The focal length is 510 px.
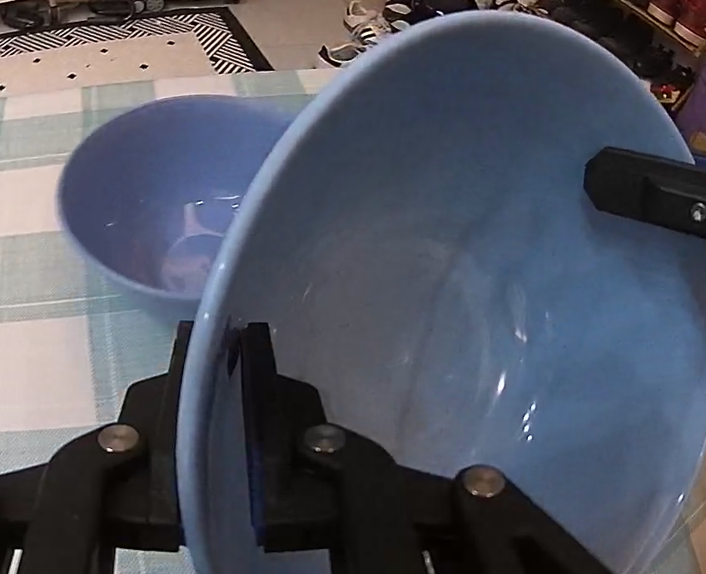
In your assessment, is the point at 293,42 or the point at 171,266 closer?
the point at 171,266

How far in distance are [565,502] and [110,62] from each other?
1.754 m

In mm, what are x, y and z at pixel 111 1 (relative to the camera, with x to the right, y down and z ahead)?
(-887, -1092, 1576)

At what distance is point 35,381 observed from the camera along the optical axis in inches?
12.66

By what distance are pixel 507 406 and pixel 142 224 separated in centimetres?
30.4

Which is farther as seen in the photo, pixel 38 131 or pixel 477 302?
pixel 38 131

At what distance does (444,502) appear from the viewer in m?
0.078

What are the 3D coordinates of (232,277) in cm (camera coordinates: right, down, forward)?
(-2.2, -0.2, 9.3)

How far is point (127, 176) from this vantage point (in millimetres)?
363

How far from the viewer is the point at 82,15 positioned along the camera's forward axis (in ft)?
5.133

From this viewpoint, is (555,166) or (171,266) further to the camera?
(171,266)

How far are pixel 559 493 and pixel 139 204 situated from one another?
35.0 centimetres

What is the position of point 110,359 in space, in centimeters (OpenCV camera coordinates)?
(-17.7, 5.9, 35.1)

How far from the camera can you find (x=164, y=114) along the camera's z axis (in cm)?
37.7

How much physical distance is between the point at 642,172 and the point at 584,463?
121 millimetres

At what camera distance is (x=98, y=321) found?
366mm

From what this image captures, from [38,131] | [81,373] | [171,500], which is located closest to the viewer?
[171,500]

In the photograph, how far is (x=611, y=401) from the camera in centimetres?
20.0

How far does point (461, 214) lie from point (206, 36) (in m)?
1.822

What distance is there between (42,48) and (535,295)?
1870mm

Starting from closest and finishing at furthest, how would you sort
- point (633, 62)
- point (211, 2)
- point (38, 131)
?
point (38, 131), point (633, 62), point (211, 2)

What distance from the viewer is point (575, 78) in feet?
0.450

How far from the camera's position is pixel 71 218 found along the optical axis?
0.300 metres
